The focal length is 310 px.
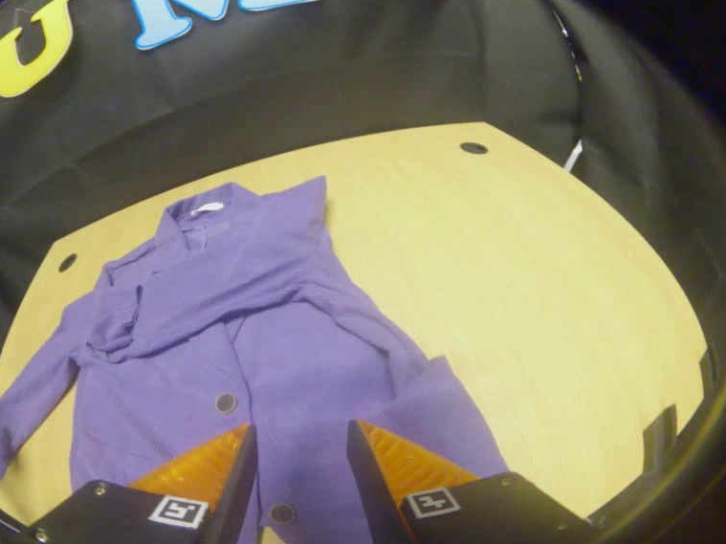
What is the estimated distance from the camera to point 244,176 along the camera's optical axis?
0.52 m

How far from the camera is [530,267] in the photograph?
0.992 feet

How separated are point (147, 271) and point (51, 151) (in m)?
0.46

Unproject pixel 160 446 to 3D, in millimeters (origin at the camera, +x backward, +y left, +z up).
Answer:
(-173, 158, -167)

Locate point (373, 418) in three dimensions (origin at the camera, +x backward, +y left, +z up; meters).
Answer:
(-0.199, -0.013, -0.118)

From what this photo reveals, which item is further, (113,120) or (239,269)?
(113,120)

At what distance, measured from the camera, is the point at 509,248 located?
1.067ft

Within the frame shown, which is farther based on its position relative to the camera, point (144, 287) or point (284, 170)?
point (284, 170)

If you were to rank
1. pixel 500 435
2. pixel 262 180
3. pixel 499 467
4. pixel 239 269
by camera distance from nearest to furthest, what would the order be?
pixel 499 467, pixel 500 435, pixel 239 269, pixel 262 180

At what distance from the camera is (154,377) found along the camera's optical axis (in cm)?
22.7

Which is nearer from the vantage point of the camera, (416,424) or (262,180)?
(416,424)

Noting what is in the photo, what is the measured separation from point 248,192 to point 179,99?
0.27 meters

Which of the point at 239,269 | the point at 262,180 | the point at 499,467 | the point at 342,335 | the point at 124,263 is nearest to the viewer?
the point at 499,467

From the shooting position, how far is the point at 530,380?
0.705ft

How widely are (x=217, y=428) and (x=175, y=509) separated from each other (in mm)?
171

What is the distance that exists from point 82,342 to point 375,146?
0.60 m

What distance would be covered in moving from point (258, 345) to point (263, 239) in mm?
133

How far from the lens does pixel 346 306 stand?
0.859 ft

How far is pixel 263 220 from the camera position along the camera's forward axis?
337 millimetres

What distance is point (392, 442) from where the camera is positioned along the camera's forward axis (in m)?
0.12

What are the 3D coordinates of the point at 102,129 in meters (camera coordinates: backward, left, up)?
(-0.374, 0.477, 0.338)

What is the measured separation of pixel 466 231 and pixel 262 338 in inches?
10.36

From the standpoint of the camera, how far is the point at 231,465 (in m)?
0.09
